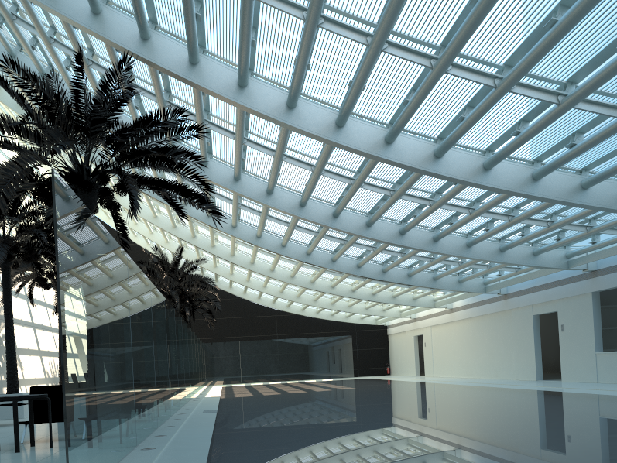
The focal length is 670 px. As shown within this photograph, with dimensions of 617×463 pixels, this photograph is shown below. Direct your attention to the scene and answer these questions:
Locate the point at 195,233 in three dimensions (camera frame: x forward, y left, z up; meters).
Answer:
(30.23, 5.01, -0.10)

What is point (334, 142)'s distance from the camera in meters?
13.0

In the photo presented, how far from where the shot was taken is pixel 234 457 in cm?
746

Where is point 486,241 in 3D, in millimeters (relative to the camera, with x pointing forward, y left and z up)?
(19324, -4960, -324)

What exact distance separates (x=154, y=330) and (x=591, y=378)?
13.6m

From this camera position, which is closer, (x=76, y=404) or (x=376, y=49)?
(x=76, y=404)

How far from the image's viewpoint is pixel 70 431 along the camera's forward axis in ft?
16.8

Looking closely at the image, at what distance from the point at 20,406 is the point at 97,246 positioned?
38.1ft

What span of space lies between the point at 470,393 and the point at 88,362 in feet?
45.9

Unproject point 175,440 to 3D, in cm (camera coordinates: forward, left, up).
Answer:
(953, 196, -304)

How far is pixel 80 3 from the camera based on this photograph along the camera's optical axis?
12.8m

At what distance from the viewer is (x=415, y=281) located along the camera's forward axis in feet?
82.5

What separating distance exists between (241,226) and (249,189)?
608 cm

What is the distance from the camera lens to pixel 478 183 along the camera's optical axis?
1310 centimetres

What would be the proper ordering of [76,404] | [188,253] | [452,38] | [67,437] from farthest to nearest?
[188,253] > [452,38] > [76,404] > [67,437]

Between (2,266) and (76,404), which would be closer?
(76,404)

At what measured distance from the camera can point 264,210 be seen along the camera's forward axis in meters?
20.7

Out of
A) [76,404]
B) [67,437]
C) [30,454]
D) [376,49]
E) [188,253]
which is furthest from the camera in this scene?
[188,253]

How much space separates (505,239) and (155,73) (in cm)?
1061

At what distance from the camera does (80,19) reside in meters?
12.8

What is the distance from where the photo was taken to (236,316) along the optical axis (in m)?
42.7

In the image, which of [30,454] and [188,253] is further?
[188,253]

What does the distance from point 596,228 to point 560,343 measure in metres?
6.40
